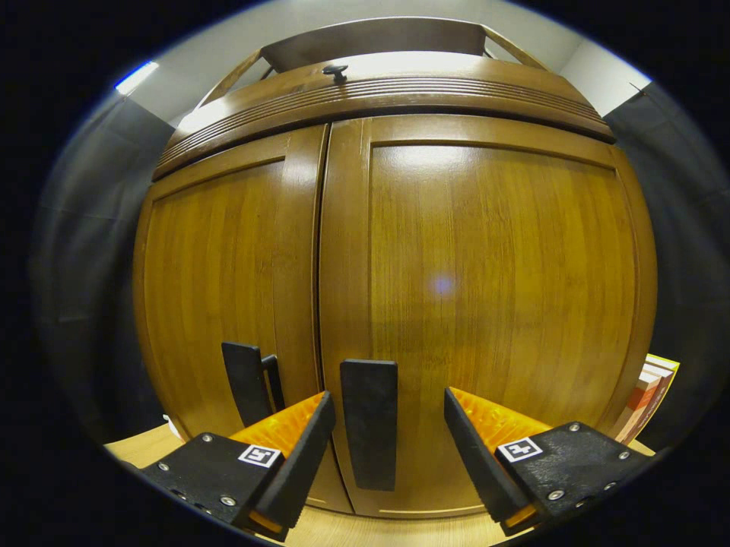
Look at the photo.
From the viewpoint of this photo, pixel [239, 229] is 164 mm away.
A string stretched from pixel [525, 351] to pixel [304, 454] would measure 140 mm.
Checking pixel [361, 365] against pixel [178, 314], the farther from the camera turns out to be pixel [178, 314].
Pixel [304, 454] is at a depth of 73 mm.
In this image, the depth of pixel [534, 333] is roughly 121 mm.
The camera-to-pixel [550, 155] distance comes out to 120 mm.
